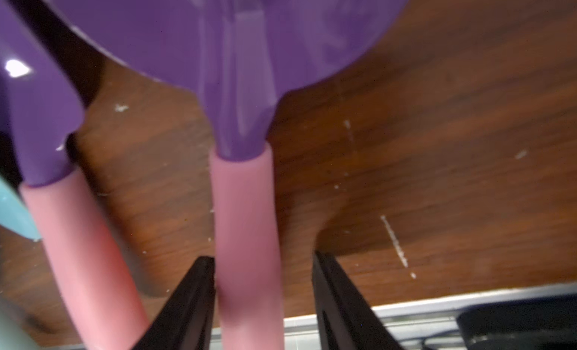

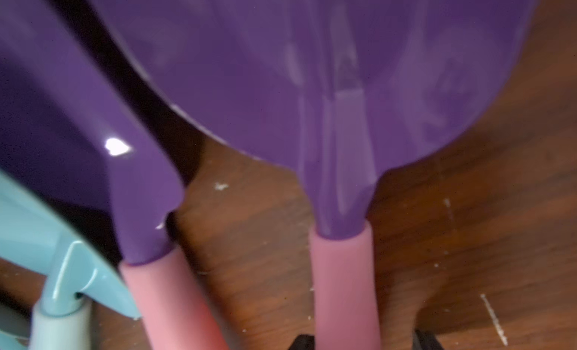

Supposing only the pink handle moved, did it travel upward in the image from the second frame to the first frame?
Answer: Yes
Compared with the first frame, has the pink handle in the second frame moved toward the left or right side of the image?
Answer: Right
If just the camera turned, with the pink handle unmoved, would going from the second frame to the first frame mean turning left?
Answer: No
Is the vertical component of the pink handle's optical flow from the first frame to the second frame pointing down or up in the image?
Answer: Down
